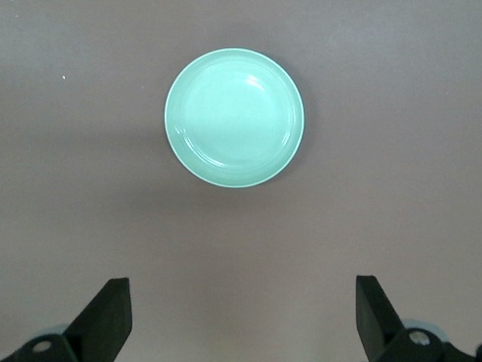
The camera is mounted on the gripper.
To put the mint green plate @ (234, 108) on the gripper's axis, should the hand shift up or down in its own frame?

up

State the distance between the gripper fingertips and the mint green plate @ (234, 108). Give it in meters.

0.409 metres

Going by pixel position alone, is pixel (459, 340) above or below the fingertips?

below

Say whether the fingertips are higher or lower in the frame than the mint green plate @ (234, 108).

lower

